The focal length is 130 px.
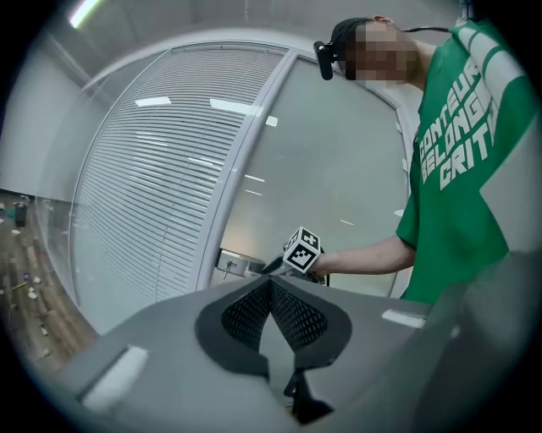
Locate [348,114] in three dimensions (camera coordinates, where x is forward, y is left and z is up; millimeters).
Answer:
(492, -387, 508)

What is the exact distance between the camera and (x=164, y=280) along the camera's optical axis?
0.347 metres

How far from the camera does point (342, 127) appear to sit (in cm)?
48.0

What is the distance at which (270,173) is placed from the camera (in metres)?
0.432

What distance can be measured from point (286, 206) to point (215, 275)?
13.37 inches

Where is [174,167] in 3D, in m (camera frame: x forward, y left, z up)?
(0.371, 0.340, 0.167)

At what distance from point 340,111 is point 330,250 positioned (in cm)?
66.2

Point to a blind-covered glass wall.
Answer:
(152, 187)

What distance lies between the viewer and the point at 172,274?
353 millimetres

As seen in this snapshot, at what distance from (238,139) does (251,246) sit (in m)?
0.369

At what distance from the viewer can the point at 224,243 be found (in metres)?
0.400

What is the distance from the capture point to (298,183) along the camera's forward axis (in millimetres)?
441

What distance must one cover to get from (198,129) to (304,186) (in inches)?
17.52

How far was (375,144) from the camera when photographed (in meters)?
0.494

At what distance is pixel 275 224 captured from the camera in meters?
0.424
